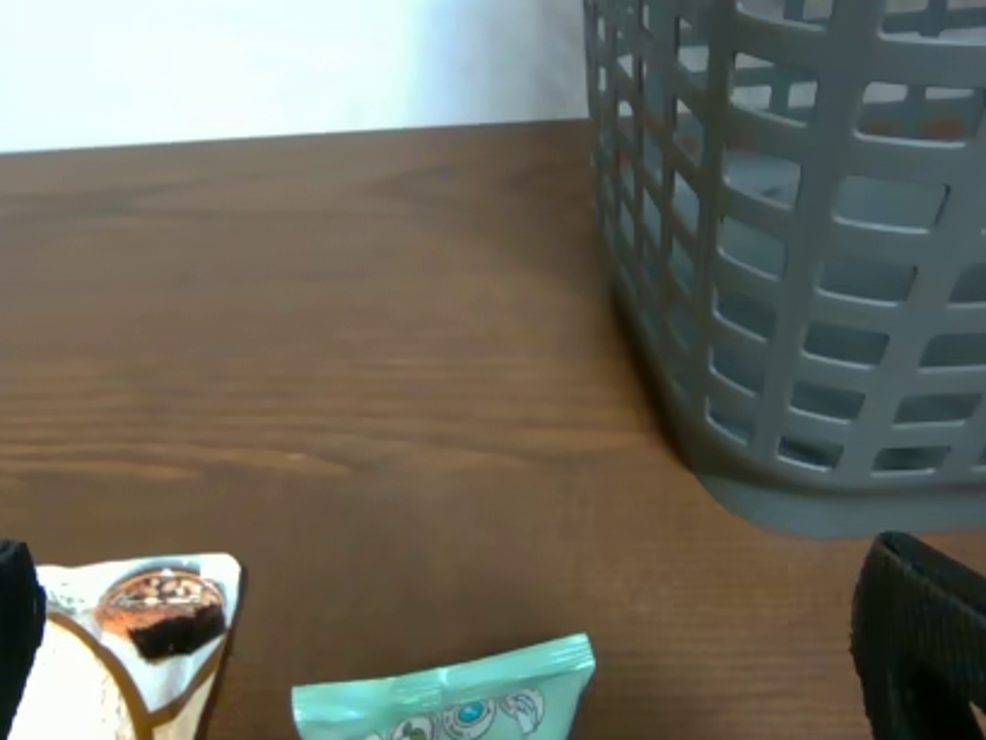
How far ahead of your fingertips is the basket near <881, 42>, counting only the way the gripper faces?
0.097 metres.
Please tell me if, in the camera image, the end effector must shift up or down to be aimed at the basket near <881, 42>.
Up.
left shift needed to align gripper with the basket near <881, 42>?
No.
